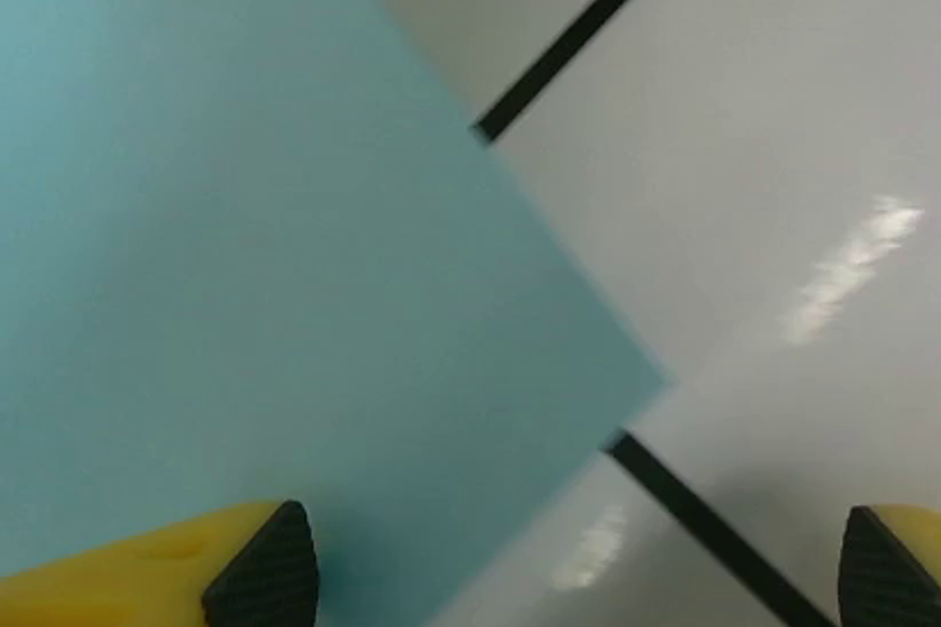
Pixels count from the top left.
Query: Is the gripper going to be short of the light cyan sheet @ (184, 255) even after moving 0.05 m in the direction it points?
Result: No
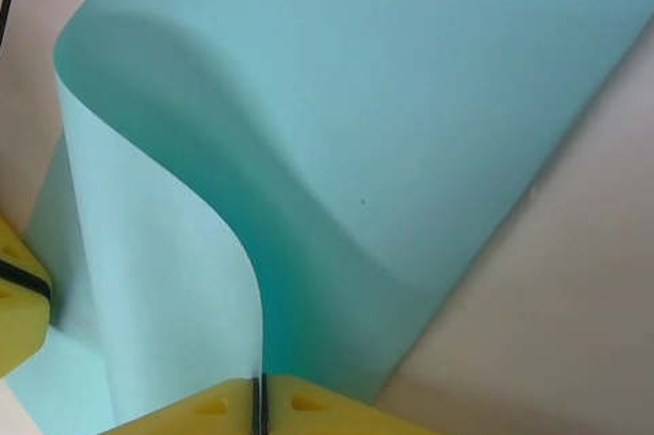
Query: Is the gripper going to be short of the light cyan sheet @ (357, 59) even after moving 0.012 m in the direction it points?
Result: Yes
